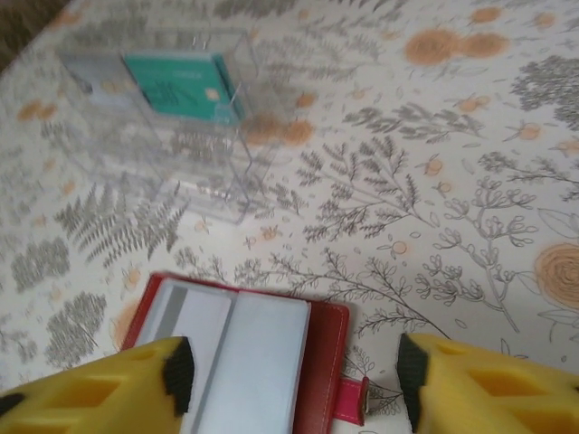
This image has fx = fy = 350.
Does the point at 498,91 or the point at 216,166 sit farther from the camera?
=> The point at 216,166
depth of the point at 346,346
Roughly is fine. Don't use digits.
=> Twenty-two centimetres
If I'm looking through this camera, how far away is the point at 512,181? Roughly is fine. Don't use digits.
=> Twenty-three centimetres
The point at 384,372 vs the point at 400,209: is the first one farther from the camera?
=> Nope
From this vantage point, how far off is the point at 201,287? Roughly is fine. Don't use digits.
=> Twenty-five centimetres
